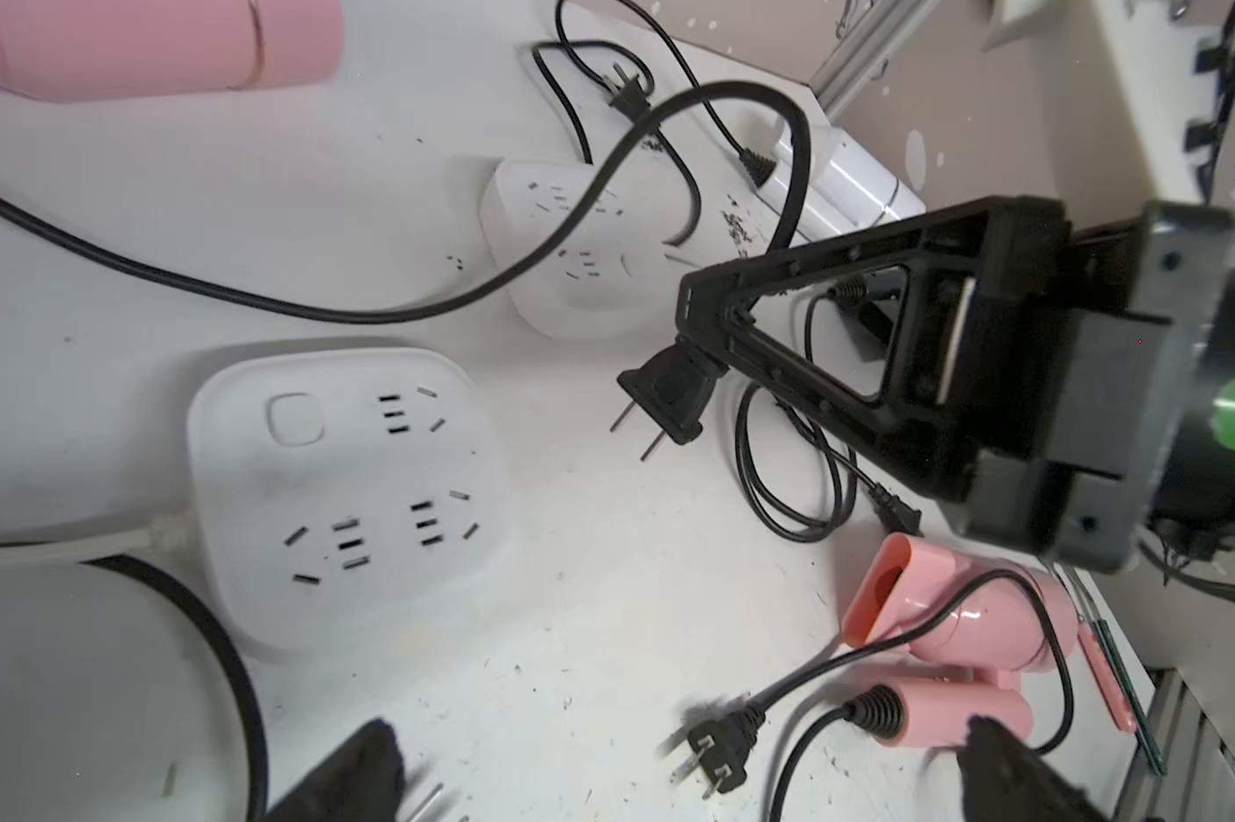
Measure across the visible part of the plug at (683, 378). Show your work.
True size ≈ 2.4 cm
Opposite edges: (648, 415), (707, 355)
Apparent size = √((707 - 648)² + (415 - 355)²) = 84 px
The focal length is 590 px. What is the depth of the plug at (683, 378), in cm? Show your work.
Depth = focal length · true size / apparent size = 590 · 2.4 / 84 = 16.9 cm
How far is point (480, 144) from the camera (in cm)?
35.5
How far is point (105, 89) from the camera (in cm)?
22.9
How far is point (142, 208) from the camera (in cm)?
23.1
